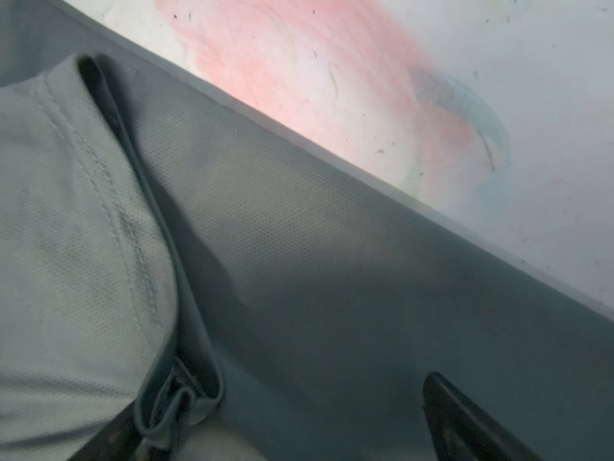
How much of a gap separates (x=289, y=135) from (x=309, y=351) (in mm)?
83

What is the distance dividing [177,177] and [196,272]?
0.04m

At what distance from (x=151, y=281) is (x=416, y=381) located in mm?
106

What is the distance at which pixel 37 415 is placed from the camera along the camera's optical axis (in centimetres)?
8.6

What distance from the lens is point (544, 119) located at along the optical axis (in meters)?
0.12

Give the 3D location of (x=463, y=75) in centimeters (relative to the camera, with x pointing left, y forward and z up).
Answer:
(-6.9, 12.1, 6.4)

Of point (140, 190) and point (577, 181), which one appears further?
point (577, 181)

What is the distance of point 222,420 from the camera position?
0.312 feet

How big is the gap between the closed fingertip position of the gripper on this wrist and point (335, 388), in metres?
0.02

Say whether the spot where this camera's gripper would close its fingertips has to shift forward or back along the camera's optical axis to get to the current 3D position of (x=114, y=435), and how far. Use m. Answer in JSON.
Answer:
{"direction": "back", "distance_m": 0.030}

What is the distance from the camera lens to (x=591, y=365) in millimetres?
105

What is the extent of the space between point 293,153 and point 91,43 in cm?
9.7

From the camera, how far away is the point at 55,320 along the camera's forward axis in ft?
0.28

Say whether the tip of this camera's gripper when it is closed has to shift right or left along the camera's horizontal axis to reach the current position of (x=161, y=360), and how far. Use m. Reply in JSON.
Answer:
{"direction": "left", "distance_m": 0.044}

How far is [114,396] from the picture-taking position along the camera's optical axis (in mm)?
88

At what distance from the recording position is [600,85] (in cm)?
12.5

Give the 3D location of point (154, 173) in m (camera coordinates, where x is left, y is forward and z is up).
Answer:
(0.060, 0.100, 0.021)

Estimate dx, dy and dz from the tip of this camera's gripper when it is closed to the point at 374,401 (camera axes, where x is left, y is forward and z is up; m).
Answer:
(-0.032, 0.007, -0.008)

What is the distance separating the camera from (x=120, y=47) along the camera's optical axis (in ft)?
0.36

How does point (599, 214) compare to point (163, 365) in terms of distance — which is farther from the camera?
point (599, 214)

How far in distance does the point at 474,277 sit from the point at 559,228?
0.150 ft

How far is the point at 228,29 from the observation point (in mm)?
116

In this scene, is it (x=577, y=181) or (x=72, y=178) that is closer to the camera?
(x=72, y=178)

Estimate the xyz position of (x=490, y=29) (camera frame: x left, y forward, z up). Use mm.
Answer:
(-82, 124, 85)

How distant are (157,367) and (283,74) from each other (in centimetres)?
11.8
